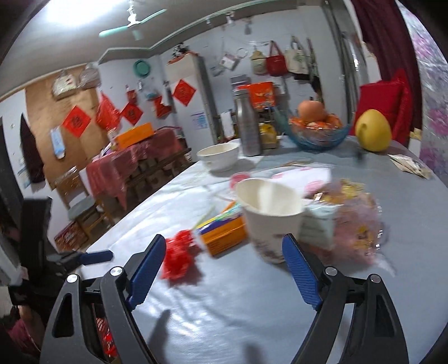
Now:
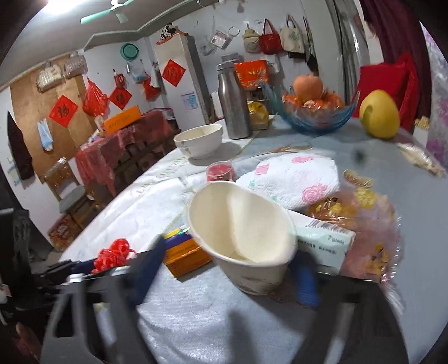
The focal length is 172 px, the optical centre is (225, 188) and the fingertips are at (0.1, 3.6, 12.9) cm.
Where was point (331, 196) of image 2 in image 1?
[324, 190]
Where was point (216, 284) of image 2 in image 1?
[245, 258]
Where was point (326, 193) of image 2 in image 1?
[320, 186]
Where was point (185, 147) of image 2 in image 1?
[208, 161]
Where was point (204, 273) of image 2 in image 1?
[236, 250]
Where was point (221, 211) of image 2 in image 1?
[253, 198]
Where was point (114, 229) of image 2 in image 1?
[147, 225]
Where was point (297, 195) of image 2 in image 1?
[302, 188]
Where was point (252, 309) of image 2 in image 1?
[273, 273]
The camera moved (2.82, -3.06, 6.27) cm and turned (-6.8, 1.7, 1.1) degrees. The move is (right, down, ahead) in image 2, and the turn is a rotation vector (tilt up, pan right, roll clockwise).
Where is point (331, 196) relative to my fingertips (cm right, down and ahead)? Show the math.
Match in image 1: (324, 190)
Lens distortion: too large to triangulate
Estimated depth ≈ 11.8 cm
Right of the camera ≈ 8.5 cm
Down from the camera ≈ 0.6 cm
Offset = (right, down, depth) - fingertips = (8.5, 0.6, 11.8) - (0.1, 3.6, 12.9) = (8.4, -3.0, -1.1) cm
Between the fingers? no
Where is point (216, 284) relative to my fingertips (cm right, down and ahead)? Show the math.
Match in image 1: (245, 258)
Lens distortion: too large to triangulate
Estimated depth ≈ 14.7 cm
Right of the camera ≈ -0.8 cm
Down from the camera ≈ 9.1 cm
Offset = (right, down, depth) - fingertips = (-0.8, 9.1, 14.7) - (0.1, 3.6, 12.9) = (-0.9, 5.5, 1.8) cm
Between the fingers? no
